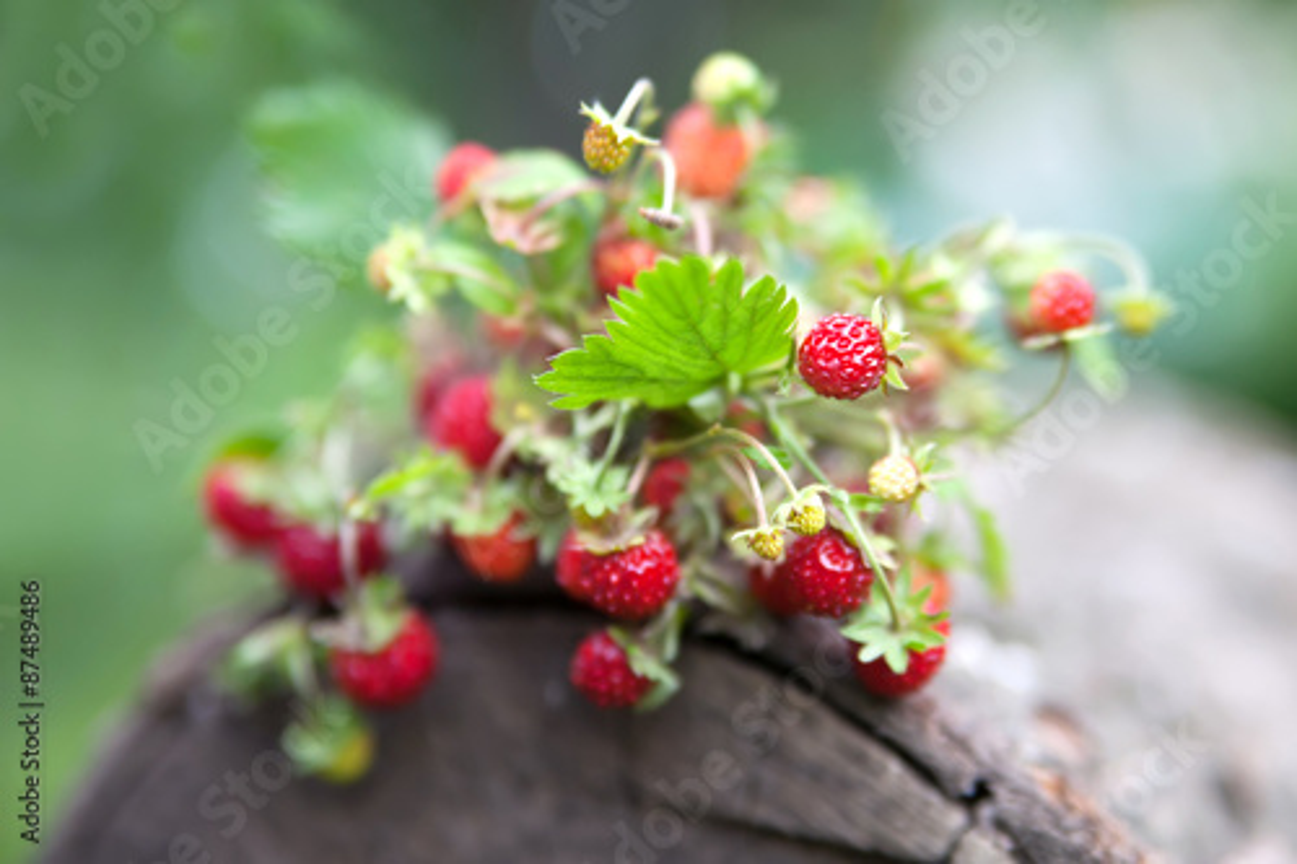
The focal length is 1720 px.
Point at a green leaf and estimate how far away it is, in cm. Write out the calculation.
Position in the image: (678, 338)
Endpoints: (540, 385), (789, 297)
Span in the image = √((789 - 540)² + (385 - 297)²) = 264 px
Real span ≈ 2.9 cm
Distance = focal length × real span / span in the image = 1720 × 2.9 / 264 = 18.9 cm
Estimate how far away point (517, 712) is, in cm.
22.8
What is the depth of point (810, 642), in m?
0.21
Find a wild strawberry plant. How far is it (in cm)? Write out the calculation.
Position in the image: (657, 413)
Endpoints: (229, 538), (1140, 265)
Span in the image = √((1140 - 229)² + (538 - 265)²) = 951 px
Real span ≈ 11.7 cm
Distance = focal length × real span / span in the image = 1720 × 11.7 / 951 = 21.2 cm
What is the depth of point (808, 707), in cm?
21.0
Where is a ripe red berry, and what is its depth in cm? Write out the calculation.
Position in the image: (390, 668)
Endpoints: (341, 688), (437, 644)
Span in the image = √((437 - 341)² + (688 - 644)²) = 106 px
Real span ≈ 1.4 cm
Distance = focal length × real span / span in the image = 1720 × 1.4 / 106 = 22.7 cm
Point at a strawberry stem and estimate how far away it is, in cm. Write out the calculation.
Position in the image: (839, 502)
Endpoints: (766, 400), (904, 624)
Span in the image = √((904 - 766)² + (624 - 400)²) = 263 px
Real span ≈ 3.0 cm
Distance = focal length × real span / span in the image = 1720 × 3.0 / 263 = 19.6 cm
